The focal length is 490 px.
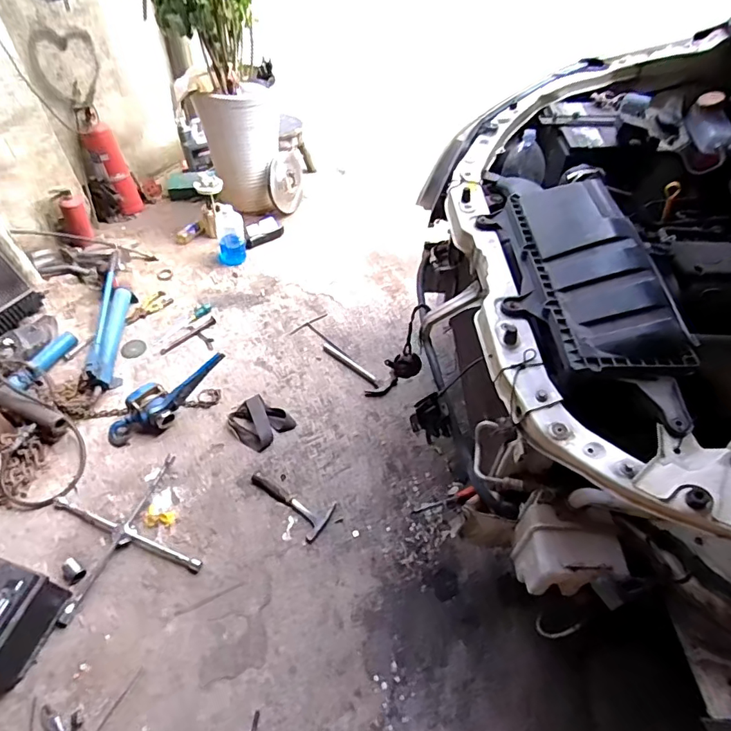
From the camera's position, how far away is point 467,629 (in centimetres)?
132.9

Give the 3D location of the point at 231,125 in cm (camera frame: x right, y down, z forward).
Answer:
(-57.5, -103.5, 212.1)

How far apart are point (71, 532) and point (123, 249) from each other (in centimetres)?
127.8

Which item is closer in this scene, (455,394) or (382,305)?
(455,394)

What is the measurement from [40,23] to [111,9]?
328 millimetres

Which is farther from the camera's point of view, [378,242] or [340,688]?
[378,242]

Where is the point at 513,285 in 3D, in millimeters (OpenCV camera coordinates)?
(292, -158, 968)

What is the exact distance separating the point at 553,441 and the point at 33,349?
1836mm

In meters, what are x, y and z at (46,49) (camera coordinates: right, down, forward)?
(-1.280, -1.267, 1.977)

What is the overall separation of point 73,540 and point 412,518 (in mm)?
1019

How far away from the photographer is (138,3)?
7.209ft

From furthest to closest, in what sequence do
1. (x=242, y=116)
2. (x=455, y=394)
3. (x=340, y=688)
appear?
(x=242, y=116), (x=455, y=394), (x=340, y=688)

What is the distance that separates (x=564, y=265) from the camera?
0.91 m

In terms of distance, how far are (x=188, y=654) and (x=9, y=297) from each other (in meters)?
1.48

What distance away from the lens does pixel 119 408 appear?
1.75m

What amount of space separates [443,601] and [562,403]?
0.83 metres

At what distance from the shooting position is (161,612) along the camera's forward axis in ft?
4.39

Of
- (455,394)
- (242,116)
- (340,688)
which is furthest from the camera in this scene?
(242,116)

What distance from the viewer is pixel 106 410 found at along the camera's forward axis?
5.697ft

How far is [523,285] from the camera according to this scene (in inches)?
37.42

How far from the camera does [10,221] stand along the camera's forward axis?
202.0cm

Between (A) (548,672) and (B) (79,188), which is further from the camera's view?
(B) (79,188)

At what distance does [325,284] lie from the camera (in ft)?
7.25
